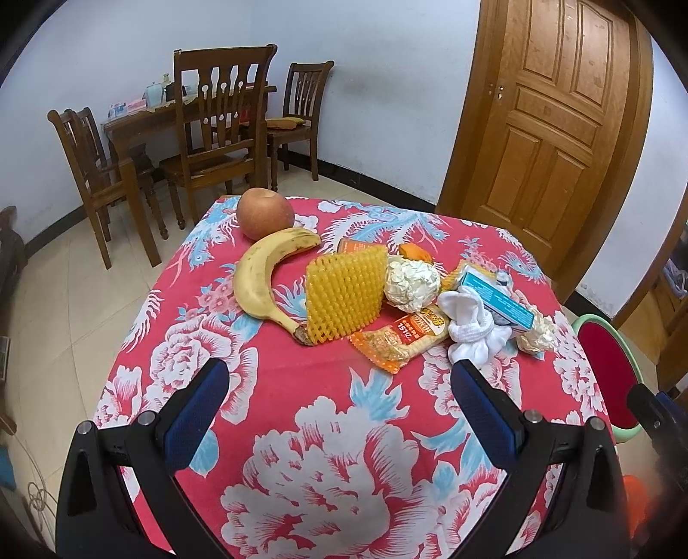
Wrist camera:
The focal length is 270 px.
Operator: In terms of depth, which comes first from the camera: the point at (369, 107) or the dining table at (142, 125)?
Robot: dining table at (142, 125)
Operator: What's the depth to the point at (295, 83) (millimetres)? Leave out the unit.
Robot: 1519
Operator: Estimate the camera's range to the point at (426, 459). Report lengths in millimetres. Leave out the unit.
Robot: 165
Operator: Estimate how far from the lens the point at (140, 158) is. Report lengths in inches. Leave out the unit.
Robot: 44.8
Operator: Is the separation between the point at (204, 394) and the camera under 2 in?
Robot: no
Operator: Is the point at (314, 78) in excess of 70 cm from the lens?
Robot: yes
